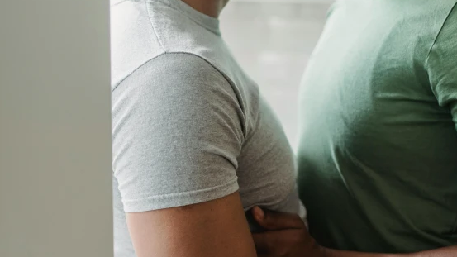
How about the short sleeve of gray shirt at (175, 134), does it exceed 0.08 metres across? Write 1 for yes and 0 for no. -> 1
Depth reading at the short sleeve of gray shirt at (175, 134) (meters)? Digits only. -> 1.2
